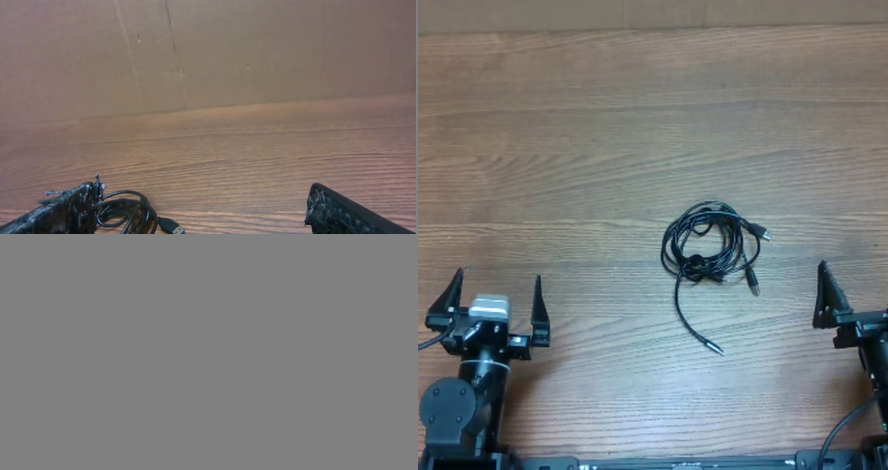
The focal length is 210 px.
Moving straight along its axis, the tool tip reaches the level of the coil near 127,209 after 15 centimeters.
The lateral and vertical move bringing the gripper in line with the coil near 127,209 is 12 centimeters left and 19 centimeters down.
